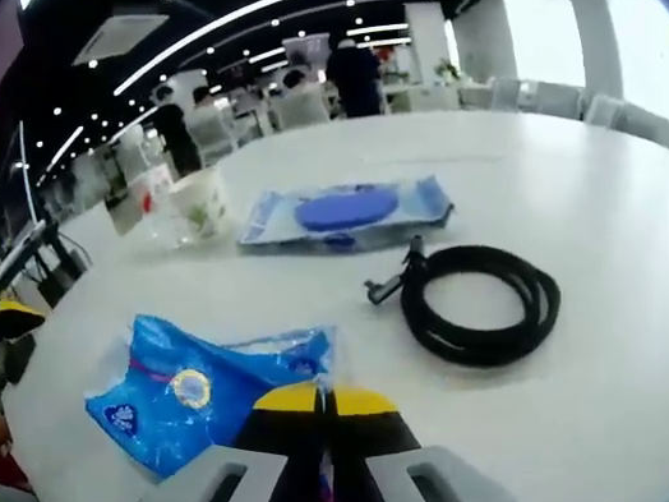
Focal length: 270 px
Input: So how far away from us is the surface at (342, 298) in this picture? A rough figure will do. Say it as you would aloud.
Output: one hundred eighty-six millimetres
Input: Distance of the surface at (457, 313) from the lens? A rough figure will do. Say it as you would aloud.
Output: one hundred fifty-three millimetres
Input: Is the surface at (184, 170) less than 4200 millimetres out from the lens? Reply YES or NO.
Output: YES
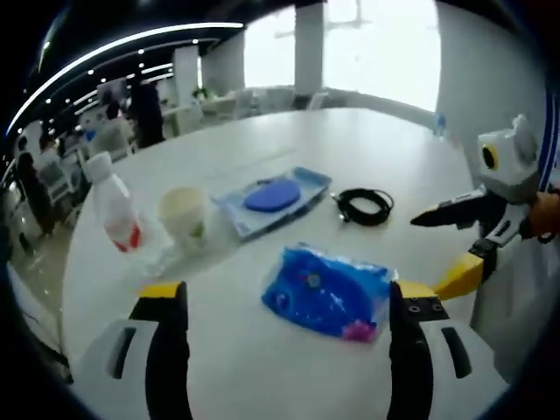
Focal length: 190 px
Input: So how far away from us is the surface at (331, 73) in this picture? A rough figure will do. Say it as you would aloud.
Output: two thousand two hundred seventy-three millimetres
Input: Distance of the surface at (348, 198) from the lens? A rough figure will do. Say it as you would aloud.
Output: three hundred forty-two millimetres
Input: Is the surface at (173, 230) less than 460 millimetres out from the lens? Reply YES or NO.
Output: YES
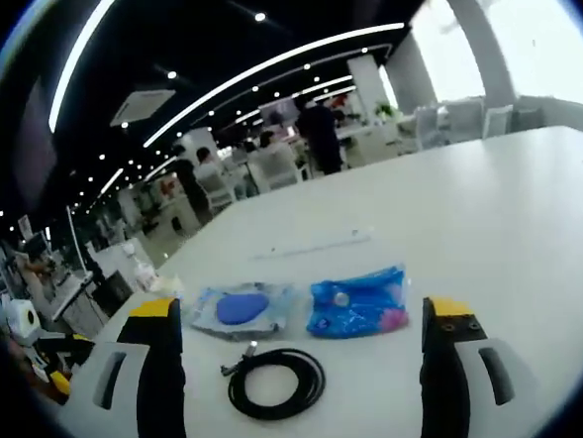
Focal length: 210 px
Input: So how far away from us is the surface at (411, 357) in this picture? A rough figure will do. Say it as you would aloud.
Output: one hundred sixty-one millimetres
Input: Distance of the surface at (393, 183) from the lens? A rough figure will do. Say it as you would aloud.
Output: five hundred ninety-eight millimetres
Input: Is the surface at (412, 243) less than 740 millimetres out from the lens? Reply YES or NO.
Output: YES
